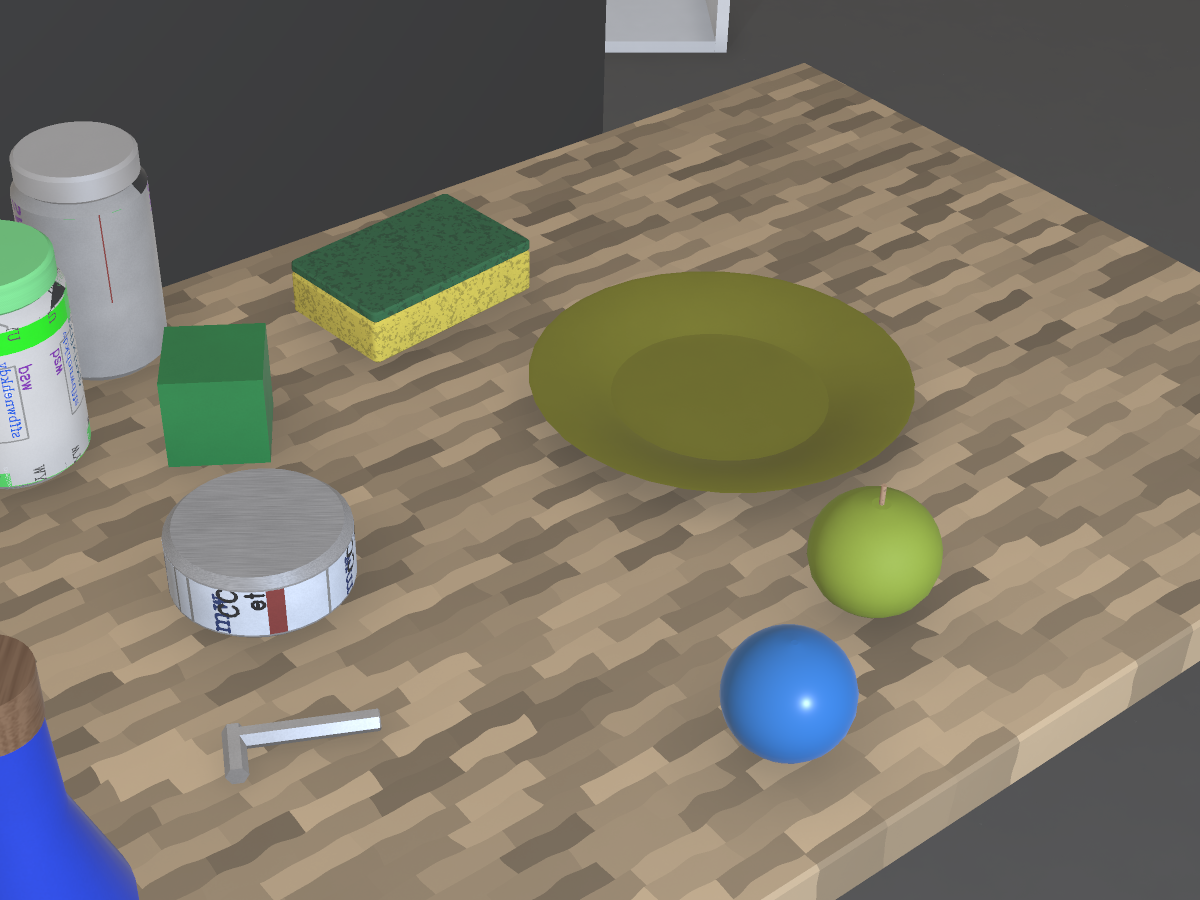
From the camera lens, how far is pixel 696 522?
0.92 meters

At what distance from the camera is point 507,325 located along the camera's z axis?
1.05 metres

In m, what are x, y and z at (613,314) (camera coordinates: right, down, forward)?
(0.007, -0.073, 1.043)

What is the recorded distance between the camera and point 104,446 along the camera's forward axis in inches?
37.79

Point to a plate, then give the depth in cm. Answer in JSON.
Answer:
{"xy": [721, 382], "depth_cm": 101.0}

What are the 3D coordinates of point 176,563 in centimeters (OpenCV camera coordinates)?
(-18.5, 4.9, 84.1)

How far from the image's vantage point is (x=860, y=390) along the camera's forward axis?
996 mm

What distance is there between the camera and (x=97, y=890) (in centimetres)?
54.2

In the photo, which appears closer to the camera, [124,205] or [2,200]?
[124,205]

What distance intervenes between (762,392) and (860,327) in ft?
0.24

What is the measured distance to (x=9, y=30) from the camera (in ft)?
3.93

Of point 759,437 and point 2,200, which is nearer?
point 759,437

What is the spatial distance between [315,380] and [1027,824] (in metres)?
0.86

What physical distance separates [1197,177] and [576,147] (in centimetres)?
151.9

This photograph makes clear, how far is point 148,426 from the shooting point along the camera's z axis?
97.4 cm

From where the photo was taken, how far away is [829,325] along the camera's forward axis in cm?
103.9

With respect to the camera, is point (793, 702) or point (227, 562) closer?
point (793, 702)

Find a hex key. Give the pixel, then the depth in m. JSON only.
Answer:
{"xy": [289, 733], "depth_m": 0.797}

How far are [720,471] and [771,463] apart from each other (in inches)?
1.09
